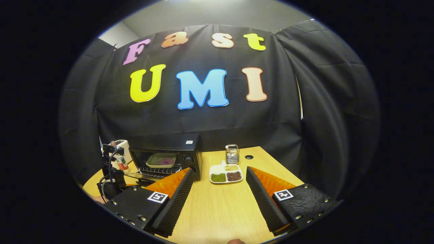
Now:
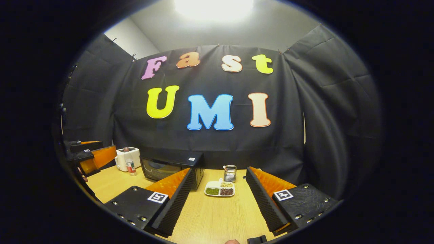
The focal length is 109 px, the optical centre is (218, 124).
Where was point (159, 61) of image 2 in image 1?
[142, 45]
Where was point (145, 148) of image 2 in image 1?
[133, 137]
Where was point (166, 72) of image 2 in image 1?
[150, 53]
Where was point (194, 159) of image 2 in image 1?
[192, 142]
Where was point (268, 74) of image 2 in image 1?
[261, 51]
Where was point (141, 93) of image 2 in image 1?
[123, 78]
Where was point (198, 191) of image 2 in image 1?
[202, 180]
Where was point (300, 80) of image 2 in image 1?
[295, 59]
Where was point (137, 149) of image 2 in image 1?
[125, 141]
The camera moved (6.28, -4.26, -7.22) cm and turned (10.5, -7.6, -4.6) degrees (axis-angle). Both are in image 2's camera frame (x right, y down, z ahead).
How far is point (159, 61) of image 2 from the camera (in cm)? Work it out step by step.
Match in image 1: (142, 45)
Lens distortion: too large to triangulate
Depth ≈ 87.8 cm
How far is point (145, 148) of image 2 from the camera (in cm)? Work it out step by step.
Match in image 1: (133, 137)
Lens distortion: too large to triangulate
Depth ≈ 81.5 cm
